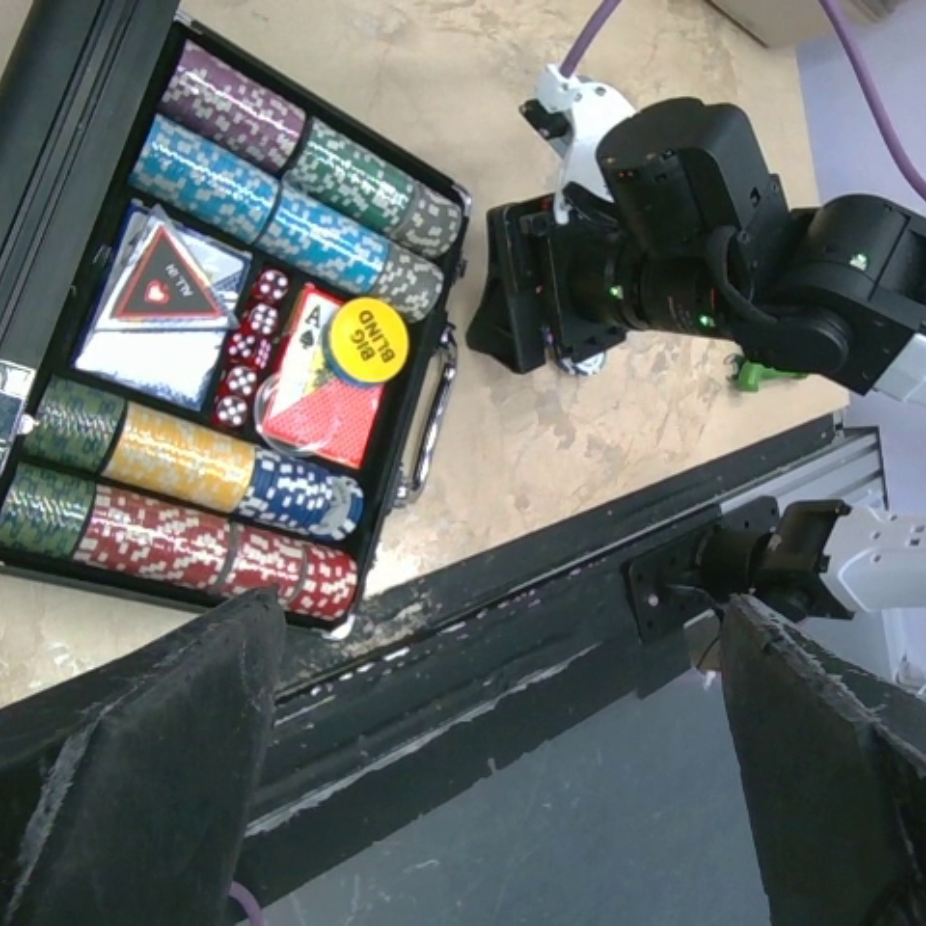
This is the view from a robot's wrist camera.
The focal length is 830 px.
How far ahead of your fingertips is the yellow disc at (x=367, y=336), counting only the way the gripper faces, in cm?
Around 30.4 centimetres.
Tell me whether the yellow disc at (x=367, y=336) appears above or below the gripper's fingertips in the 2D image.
Above.
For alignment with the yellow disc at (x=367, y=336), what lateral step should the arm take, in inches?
3.8 inches left.
